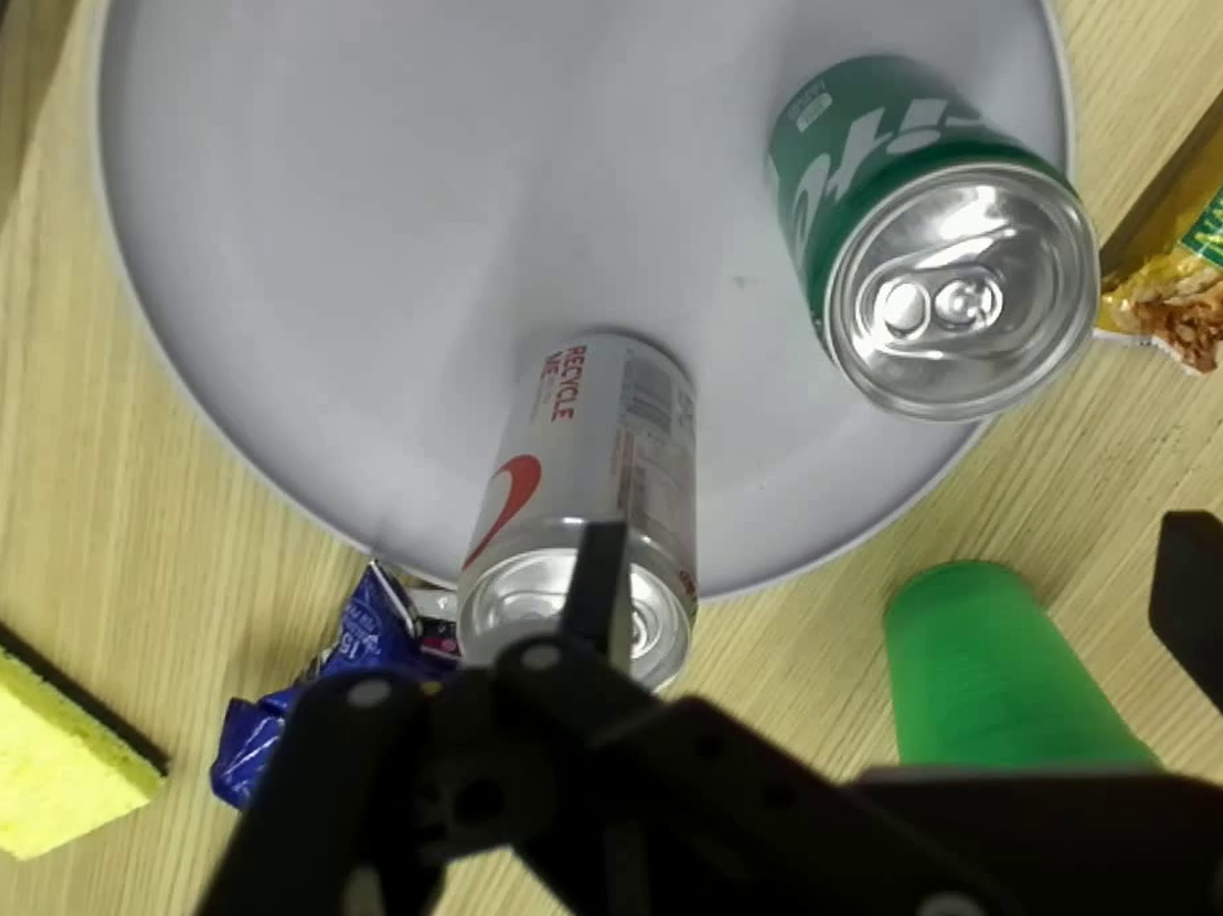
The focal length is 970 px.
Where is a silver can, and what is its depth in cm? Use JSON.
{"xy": [594, 444], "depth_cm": 24.2}
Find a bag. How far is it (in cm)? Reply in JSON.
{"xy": [375, 632], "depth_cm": 31.1}
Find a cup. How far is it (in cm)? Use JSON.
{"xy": [994, 671], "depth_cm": 30.1}
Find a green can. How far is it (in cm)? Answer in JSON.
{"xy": [915, 218], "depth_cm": 17.8}
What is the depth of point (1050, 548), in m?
0.355
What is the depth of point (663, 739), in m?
0.091
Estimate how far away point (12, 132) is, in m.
0.266
